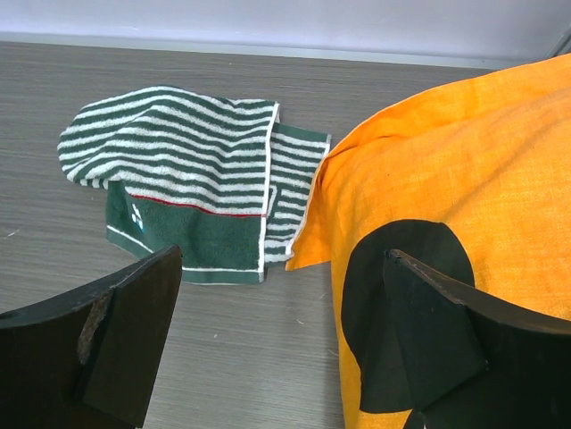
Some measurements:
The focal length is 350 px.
Q: Along the tool's pointing axis, how far past the tip is the striped green-white cloth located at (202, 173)?
A: The along-axis distance from the fingertips to the striped green-white cloth works out to 22.5 centimetres.
Q: L/R offset to the striped green-white cloth from the tips?
A: Seen from the wrist camera, the striped green-white cloth is offset from the fingertips by 10.0 centimetres left.
